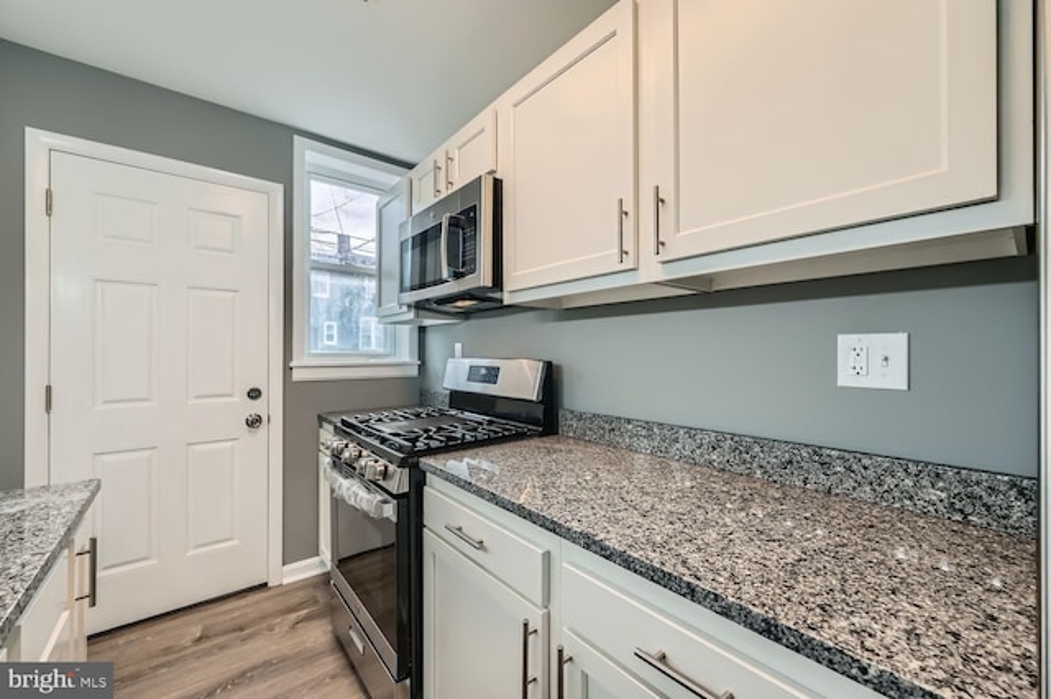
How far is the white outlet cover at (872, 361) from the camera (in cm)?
102.0
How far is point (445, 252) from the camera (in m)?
1.632
